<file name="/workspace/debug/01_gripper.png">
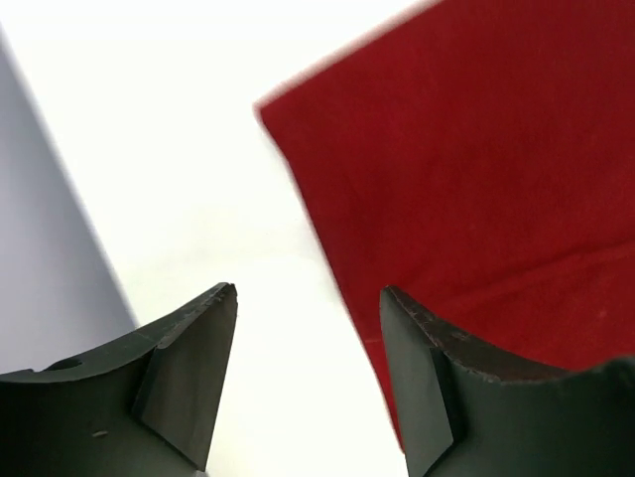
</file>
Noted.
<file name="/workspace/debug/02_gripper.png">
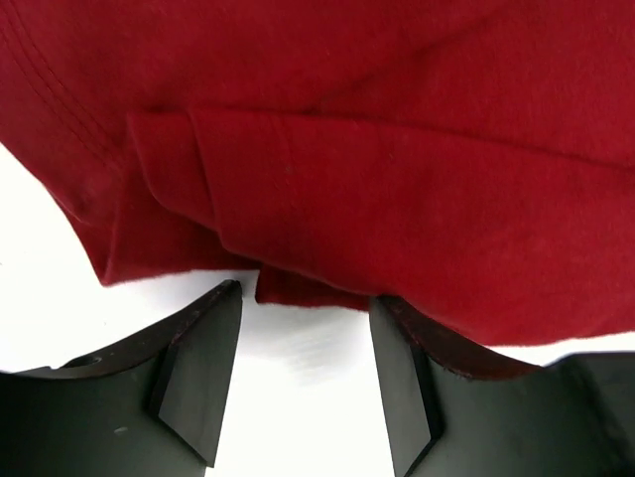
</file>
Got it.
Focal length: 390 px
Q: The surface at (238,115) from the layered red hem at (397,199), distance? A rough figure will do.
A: 5 centimeters.
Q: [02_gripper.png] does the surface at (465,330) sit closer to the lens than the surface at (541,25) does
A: No.
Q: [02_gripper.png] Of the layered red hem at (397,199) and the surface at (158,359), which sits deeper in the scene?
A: The layered red hem at (397,199).
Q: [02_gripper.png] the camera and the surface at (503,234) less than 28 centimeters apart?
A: Yes.
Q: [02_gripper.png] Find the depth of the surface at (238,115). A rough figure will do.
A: 11 centimeters.
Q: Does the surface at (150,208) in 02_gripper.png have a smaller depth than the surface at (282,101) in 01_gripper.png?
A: Yes.
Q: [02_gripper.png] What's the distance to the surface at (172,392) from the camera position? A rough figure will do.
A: 8 centimeters.
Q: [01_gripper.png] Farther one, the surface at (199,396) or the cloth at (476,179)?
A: The cloth at (476,179).
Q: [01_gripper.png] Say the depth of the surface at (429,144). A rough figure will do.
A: 18 centimeters.
